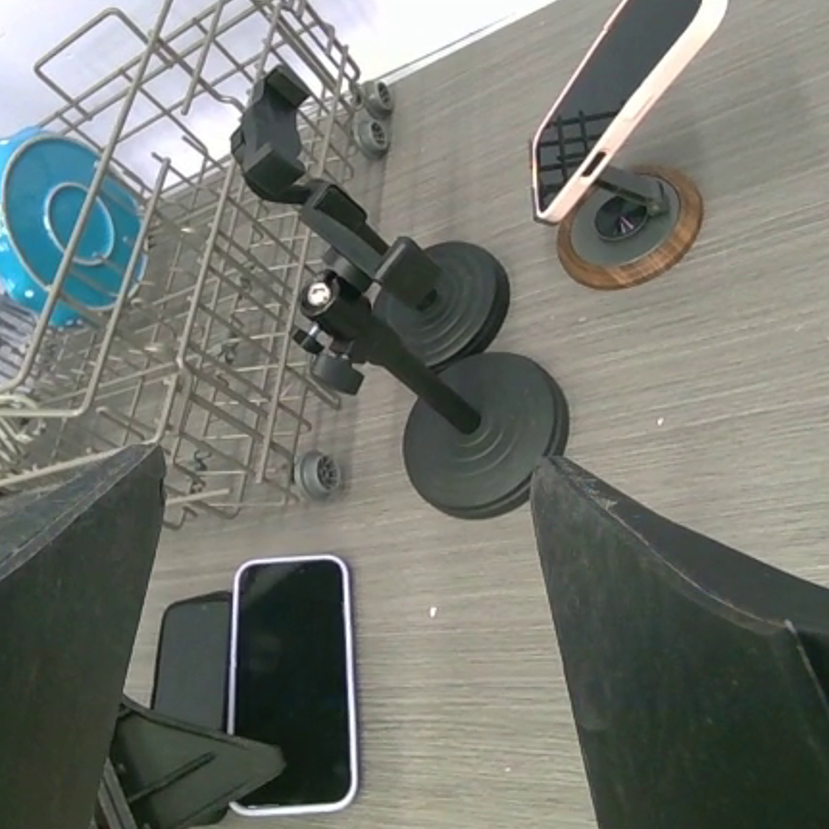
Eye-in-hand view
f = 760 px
Is the pink-cased phone located at [712, 10] located on the left relative to the gripper in this image? no
Determine if the end effector, advanced 20 cm along its pointing direction, would still be short of the black phone located at [293, 664]. no
By how much should the gripper move forward to bring its tips level with the pink-cased phone located at [712, 10]? [centimeters] Leave out the unit. 24.8
Checking alignment with the black phone located at [293, 664]: does the arm go left or right? left
